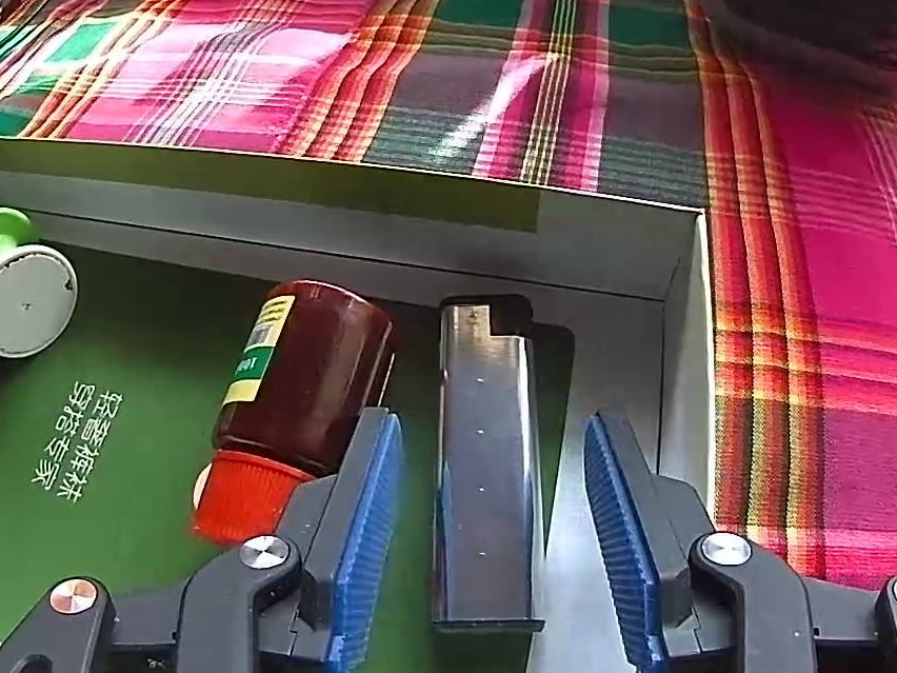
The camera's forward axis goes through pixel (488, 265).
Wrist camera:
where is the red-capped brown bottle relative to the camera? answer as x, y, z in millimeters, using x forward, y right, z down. (119, -35, 24)
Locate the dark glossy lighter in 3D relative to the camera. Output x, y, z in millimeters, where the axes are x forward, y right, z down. (132, 1, 40)
